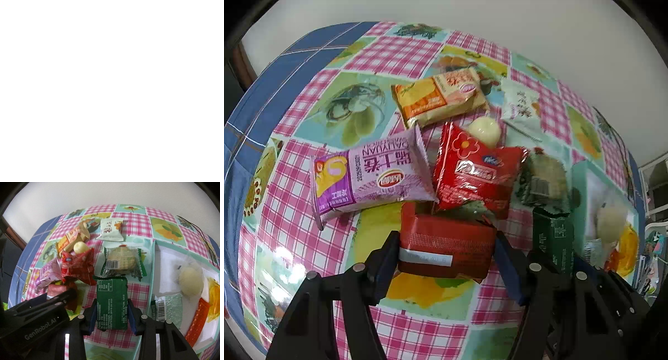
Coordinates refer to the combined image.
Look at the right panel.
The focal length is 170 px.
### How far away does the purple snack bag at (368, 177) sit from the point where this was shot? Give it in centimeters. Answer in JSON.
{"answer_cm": 10.9}

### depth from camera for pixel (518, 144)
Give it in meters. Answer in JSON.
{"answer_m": 0.187}

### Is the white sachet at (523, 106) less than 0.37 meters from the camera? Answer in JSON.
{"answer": true}

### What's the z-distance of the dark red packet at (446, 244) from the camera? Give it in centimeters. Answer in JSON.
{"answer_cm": 10.4}

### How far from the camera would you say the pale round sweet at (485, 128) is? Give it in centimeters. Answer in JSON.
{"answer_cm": 13.8}

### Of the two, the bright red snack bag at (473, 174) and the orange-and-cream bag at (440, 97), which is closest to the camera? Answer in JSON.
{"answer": "bright red snack bag"}

